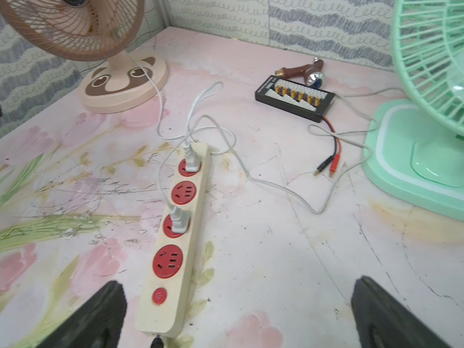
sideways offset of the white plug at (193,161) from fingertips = left by 64 mm
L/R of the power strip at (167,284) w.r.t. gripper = left
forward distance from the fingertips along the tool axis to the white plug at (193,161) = 257 mm
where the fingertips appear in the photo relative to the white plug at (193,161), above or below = below
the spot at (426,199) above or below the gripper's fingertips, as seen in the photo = above
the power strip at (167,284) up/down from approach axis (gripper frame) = down by 163 mm
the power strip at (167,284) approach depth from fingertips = 123 mm
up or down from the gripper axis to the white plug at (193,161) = down
